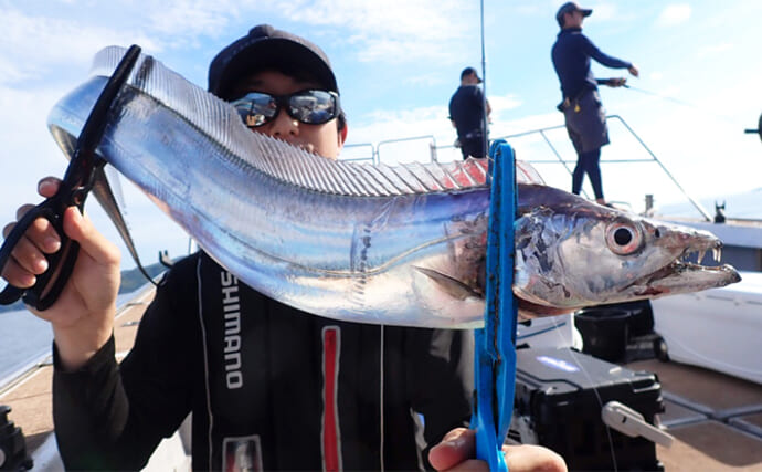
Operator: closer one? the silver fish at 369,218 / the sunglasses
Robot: silver fish
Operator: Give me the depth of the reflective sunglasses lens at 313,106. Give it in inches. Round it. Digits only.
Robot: 29
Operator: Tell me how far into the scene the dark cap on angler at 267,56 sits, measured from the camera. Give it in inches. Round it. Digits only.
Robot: 29
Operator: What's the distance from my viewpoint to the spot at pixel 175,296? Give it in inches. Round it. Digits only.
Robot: 31
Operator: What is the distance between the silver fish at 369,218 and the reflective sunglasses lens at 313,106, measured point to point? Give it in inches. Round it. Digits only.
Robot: 14
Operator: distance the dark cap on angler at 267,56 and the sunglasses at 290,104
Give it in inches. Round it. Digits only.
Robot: 3
